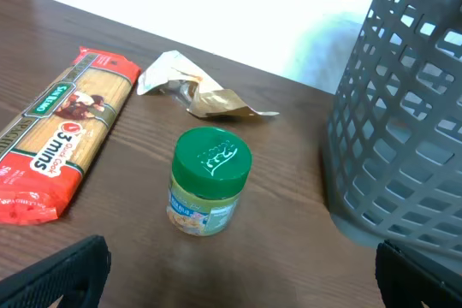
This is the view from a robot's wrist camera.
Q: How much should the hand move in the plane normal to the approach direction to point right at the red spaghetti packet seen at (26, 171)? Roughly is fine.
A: 182 mm left / 43 mm down
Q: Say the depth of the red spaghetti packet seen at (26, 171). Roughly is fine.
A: about 233 mm
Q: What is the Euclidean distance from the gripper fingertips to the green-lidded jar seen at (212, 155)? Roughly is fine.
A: about 139 mm
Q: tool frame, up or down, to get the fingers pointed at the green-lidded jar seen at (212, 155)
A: down
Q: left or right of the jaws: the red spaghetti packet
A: left
